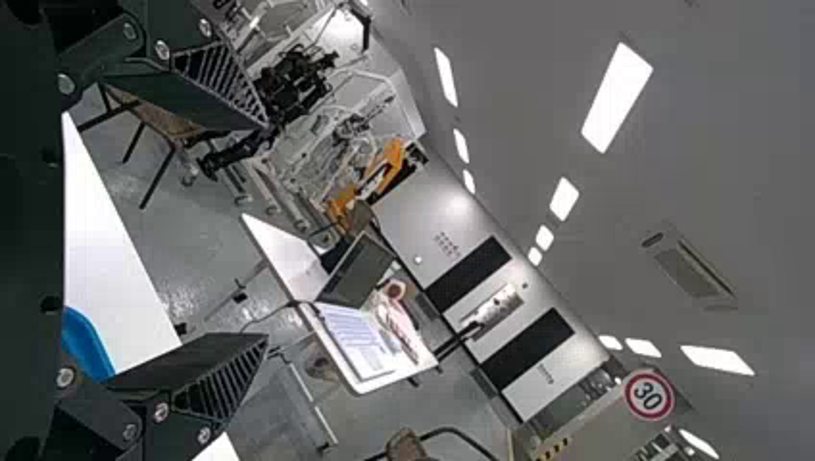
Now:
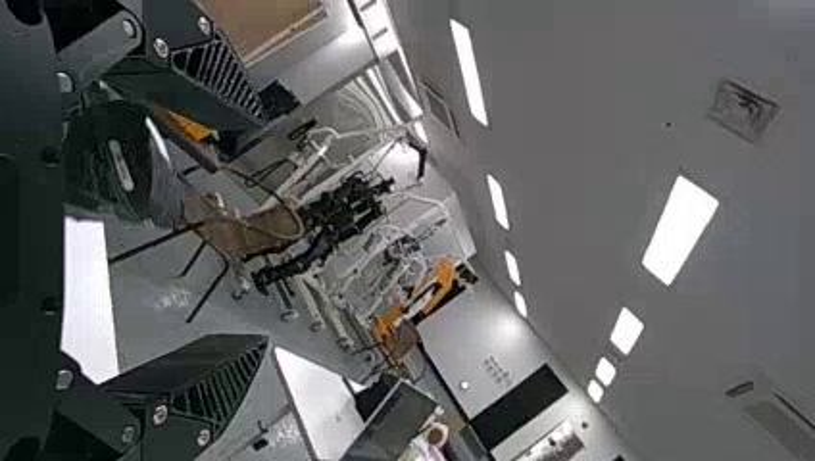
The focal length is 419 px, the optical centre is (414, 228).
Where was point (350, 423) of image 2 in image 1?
[318, 277]
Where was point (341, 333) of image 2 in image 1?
[297, 216]
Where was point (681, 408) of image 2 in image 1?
[605, 262]
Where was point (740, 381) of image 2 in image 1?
[653, 233]
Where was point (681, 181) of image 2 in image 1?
[621, 49]
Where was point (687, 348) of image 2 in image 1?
[614, 210]
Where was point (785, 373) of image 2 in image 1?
[687, 224]
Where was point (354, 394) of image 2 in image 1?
[319, 256]
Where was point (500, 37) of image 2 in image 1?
out of view
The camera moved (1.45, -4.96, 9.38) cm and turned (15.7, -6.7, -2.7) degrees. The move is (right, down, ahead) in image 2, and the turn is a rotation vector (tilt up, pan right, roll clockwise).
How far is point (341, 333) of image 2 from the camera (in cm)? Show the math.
In image 1: (297, 216)
Lens distortion: small
With the camera's turn undone = (297, 216) rotated by (-15.7, 6.7, 2.7) degrees = (344, 327)
Shift in y = 327 − 333 = -6 px, too small to triangulate
Depth by eye ≈ 440.8 cm
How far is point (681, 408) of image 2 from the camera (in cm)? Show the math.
In image 1: (605, 262)
Lens distortion: small
With the camera's turn undone = (605, 262) rotated by (-15.7, 6.7, 2.7) degrees = (679, 402)
Shift in y = 402 − 408 = -6 px, too small to triangulate
Depth by eye ≈ 466.8 cm
